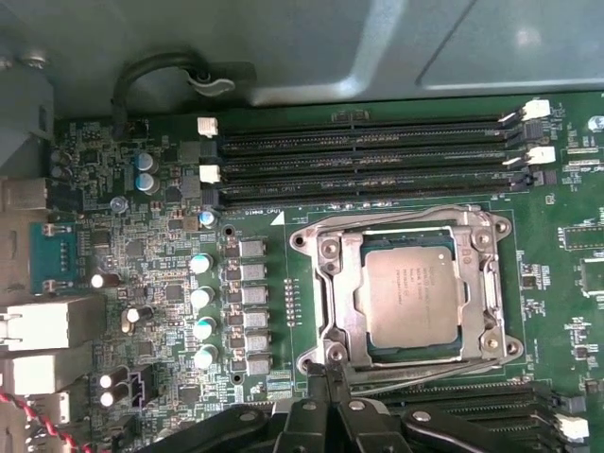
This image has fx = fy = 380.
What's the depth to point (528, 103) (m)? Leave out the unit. 0.161
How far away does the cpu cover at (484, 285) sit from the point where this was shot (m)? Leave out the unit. 0.167
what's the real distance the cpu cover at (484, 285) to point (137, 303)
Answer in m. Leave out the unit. 0.157
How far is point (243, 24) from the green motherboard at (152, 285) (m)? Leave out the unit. 0.115
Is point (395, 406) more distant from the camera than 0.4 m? nope
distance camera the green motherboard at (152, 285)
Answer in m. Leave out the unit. 0.169
